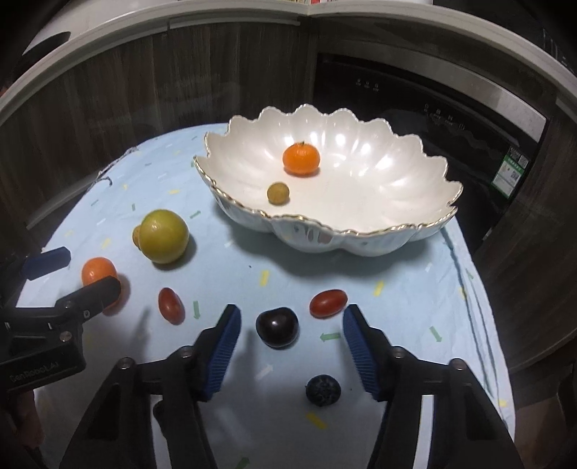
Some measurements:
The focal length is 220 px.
If the photo were flipped upside down, which of the blueberry @ (324,390) or the built-in appliance @ (433,108) would end up nearer the top edge?
Answer:
The blueberry.
If pixel size alone were used to judge real size, would that method overestimate or underestimate the dark plum @ (277,327) relative to the built-in appliance @ (433,108)?
Answer:
Overestimate.
If this picture were projected onto a translucent screen, which side would the built-in appliance @ (433,108) be on for someone watching from behind it: right or left?
Answer:
Left.
Turn this picture upside down. Is the blueberry @ (324,390) then on the left or right of the built-in appliance @ (433,108)?
Answer:
Right.
